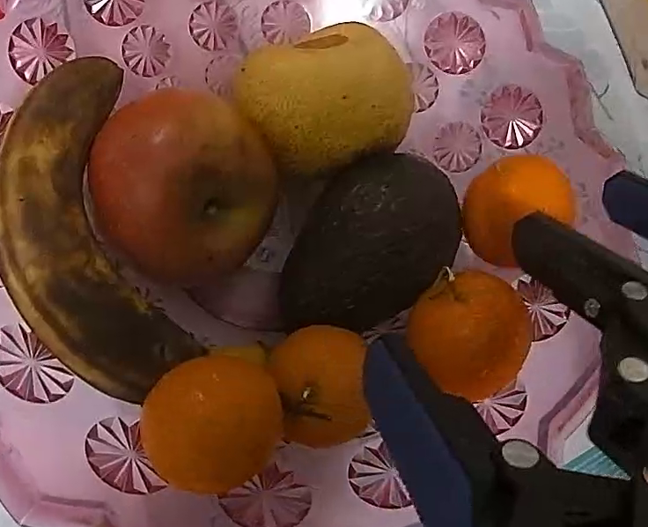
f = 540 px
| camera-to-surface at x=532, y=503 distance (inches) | 2.9 |
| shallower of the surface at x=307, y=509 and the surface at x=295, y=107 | surface at x=307, y=509 |
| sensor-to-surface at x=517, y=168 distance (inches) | 7.4 |
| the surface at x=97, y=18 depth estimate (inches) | 7.7 |
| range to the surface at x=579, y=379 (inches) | 6.8 |
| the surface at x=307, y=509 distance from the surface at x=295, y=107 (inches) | 5.1 |
